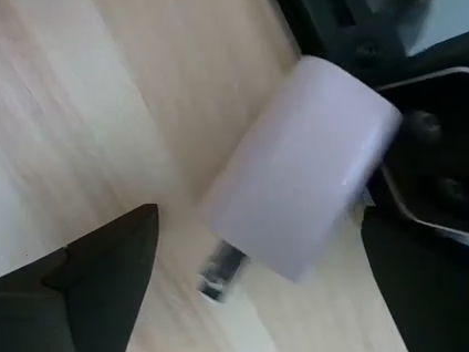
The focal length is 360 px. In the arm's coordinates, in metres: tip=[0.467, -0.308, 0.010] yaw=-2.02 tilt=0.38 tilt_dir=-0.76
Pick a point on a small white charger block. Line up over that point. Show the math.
Small white charger block: at (287, 187)
Spot straight below the gripper: (258, 220)
Gap right in the image ≈ 0.004 m
Gap up in the image ≈ 0.011 m
Image right, in the arm's axes = (cos(yaw), sin(yaw)) = (cos(-2.02), sin(-2.02)) = (-0.434, -0.901)
Image up, in the arm's axes = (-sin(yaw), cos(yaw)) = (0.901, -0.434)
Move = gap right × image right + gap up × image up = 0.004 × (-0.434, -0.901) + 0.011 × (0.901, -0.434) = (0.008, -0.008) m
Goal = tip + move = (0.467, -0.308) + (0.008, -0.008) = (0.475, -0.316) m
Length of the move = √(0.008² + (-0.008)²) = 0.011 m
Lined up before the move (within 0.02 m)? 0.011 < 0.02, so yes
